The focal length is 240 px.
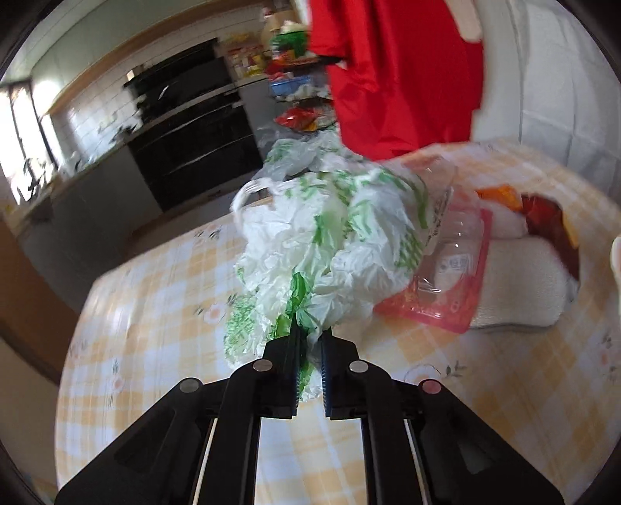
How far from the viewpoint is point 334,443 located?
0.133 m

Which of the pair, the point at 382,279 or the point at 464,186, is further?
the point at 464,186

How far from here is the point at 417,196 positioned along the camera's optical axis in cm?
13.8

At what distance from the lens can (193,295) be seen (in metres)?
0.280

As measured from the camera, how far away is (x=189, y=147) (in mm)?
1447

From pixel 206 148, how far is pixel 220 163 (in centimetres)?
17.0

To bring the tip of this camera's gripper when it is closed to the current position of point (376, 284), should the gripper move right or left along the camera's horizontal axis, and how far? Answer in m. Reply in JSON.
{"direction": "right", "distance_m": 0.036}

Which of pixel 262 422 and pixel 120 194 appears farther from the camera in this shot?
pixel 120 194

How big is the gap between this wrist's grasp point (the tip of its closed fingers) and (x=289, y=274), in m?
0.028

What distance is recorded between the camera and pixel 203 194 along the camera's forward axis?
1.712 m

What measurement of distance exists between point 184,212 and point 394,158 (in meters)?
1.726

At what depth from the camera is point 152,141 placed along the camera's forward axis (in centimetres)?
129.9

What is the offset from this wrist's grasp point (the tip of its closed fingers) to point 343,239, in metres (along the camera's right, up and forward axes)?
(0.020, 0.045, 0.003)

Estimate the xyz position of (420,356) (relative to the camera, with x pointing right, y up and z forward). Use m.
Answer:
(0.090, -0.079, 0.166)

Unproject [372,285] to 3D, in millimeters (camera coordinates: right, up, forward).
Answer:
(34, -14, 122)

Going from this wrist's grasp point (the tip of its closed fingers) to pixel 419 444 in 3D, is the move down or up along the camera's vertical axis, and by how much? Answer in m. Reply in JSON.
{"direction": "down", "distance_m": 0.018}

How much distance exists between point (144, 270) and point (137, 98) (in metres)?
2.077

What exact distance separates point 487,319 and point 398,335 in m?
0.081

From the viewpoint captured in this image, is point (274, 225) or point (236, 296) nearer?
point (274, 225)

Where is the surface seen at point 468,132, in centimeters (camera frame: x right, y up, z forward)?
(37.3, 29.3, 40.7)

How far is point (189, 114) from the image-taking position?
4.237ft

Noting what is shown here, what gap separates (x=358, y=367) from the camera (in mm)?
76

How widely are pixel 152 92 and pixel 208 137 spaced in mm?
835

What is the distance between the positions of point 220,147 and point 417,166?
5.589ft

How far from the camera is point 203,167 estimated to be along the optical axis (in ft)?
5.202

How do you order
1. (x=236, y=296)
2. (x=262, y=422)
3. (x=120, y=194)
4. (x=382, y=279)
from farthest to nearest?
(x=120, y=194)
(x=236, y=296)
(x=262, y=422)
(x=382, y=279)

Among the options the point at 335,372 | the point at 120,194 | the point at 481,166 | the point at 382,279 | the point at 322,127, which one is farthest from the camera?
the point at 120,194
